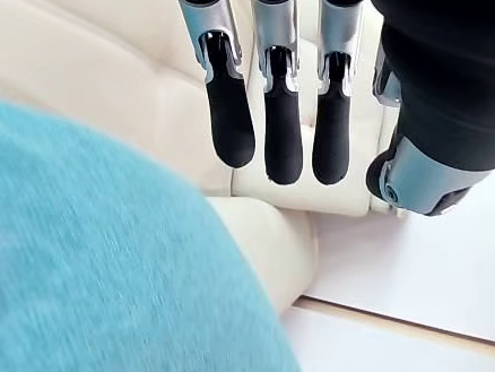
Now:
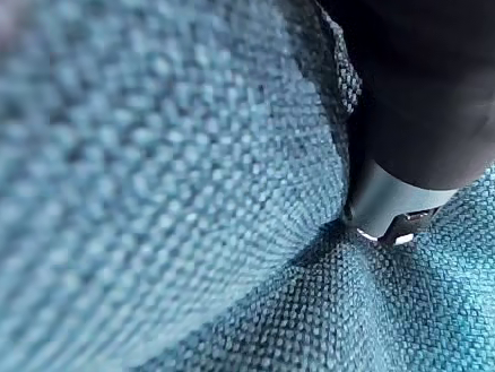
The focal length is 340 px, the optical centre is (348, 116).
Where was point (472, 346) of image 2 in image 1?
out of view
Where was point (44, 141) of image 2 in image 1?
out of view
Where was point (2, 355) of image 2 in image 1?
out of view
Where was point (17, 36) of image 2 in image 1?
out of view
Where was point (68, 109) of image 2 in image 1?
out of view
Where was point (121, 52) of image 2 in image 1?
out of view
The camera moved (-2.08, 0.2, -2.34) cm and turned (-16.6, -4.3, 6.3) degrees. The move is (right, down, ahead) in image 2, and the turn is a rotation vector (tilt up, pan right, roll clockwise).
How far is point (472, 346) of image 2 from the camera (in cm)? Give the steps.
Match in image 1: out of view, so can't triangulate
Estimated depth ≈ 8.8 cm
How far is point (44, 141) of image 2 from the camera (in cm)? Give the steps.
Match in image 1: out of view, so can't triangulate
Estimated depth ≈ 4.1 cm
